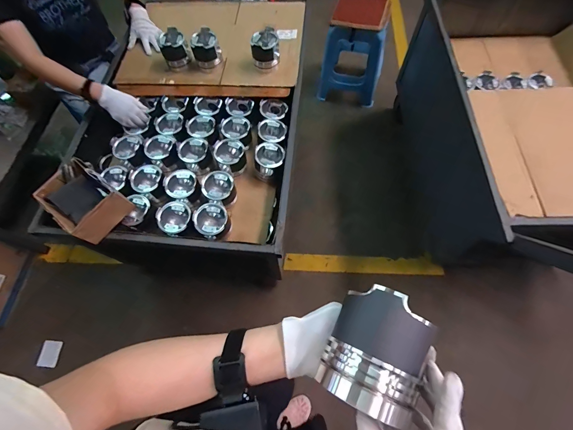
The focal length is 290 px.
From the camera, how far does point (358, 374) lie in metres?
0.285

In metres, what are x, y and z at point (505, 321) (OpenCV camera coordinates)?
(0.948, 0.463, 1.267)

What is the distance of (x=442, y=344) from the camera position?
1320 mm

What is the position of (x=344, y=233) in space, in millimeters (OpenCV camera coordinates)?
(306, 98, 1541)

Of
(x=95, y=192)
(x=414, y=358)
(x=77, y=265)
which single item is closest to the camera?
(x=414, y=358)

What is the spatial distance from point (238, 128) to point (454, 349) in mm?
1320

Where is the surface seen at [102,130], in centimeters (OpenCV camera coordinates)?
(-65.0, -29.8, 103.0)

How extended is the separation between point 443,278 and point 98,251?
1775mm

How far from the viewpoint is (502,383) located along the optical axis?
1187 millimetres

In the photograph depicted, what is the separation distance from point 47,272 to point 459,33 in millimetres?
2314

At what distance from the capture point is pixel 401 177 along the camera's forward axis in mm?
1532

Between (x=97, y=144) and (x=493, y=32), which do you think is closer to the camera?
(x=97, y=144)

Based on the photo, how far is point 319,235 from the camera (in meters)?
1.525

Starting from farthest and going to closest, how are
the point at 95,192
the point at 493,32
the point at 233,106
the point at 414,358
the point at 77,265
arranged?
the point at 77,265
the point at 493,32
the point at 233,106
the point at 95,192
the point at 414,358

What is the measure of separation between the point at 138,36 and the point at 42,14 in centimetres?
31.6

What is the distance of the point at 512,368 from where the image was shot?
3.909 ft

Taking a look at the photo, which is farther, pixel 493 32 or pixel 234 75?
pixel 493 32

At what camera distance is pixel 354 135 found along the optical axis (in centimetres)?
151.0

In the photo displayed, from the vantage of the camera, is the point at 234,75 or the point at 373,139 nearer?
the point at 234,75

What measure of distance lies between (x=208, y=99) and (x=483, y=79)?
1.088 m

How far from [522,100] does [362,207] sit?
2.527 feet

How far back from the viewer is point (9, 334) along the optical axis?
1.367 m

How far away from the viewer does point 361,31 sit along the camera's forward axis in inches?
58.73
